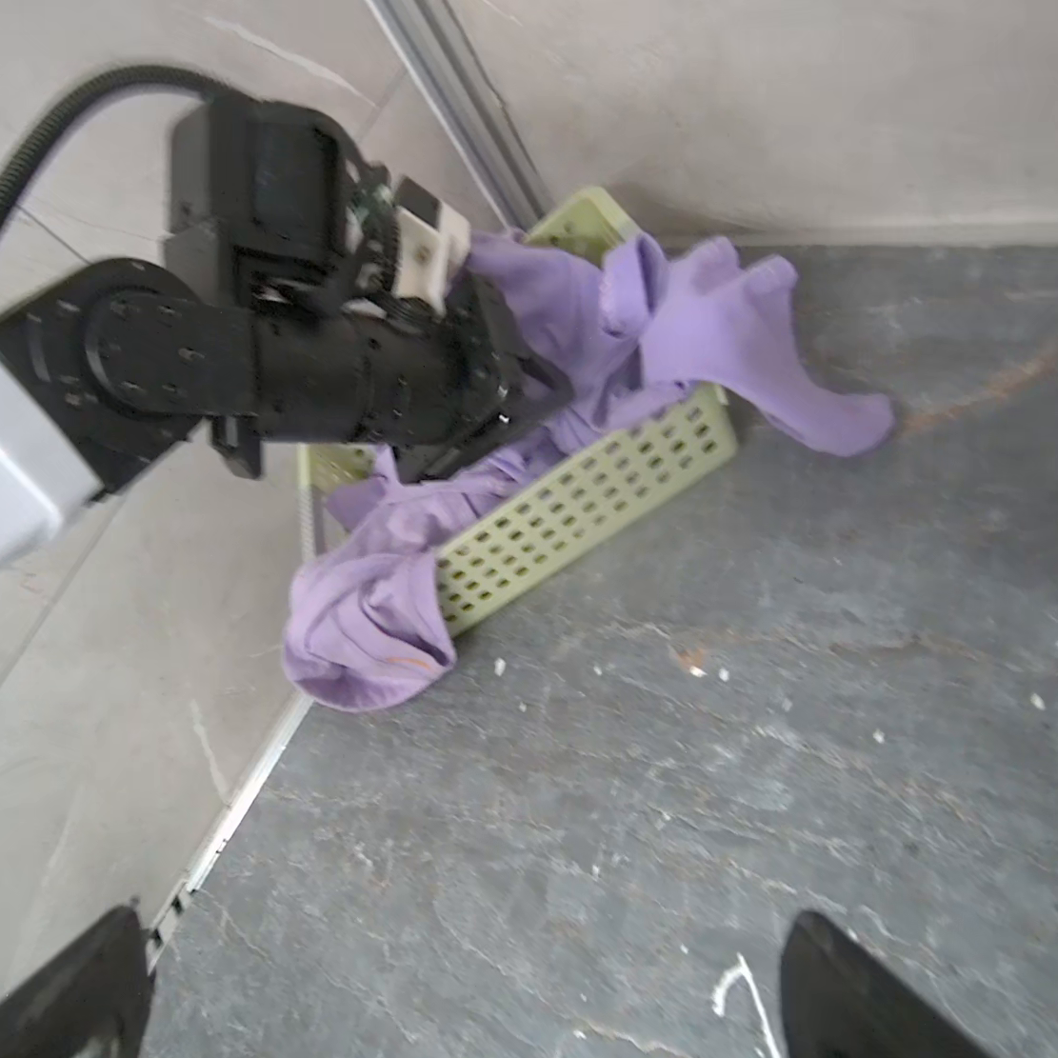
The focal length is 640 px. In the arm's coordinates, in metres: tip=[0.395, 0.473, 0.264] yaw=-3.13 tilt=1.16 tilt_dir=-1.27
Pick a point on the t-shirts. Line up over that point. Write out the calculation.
T-shirts: pixel (731, 327)
Where the gripper would land: (790, 1003)
Gap right in the picture: about 0.064 m, ignoring height (the point only appears left of the landing spot because of the viewpoint)
Gap up in the picture: about 0.256 m
Picture right, in the arm's axes = (cos(yaw), sin(yaw)) = (cos(-3.13), sin(-3.13)) = (-1.000, -0.012)
Picture up, in the arm's axes = (-sin(yaw), cos(yaw)) = (0.012, -1.000)
Move = gap right * picture right + gap up * picture up = 0.064 * (-1.000, -0.012) + 0.256 * (0.012, -1.000) = (-0.061, -0.257) m
Target = tip + move = (0.395, 0.473) + (-0.061, -0.257) = (0.334, 0.216) m
Length of the move = sqrt((-0.061)^2 + (-0.257)^2) = 0.264 m
Already lined up (within 0.02 m)? 0.264 >= 0.02, so no
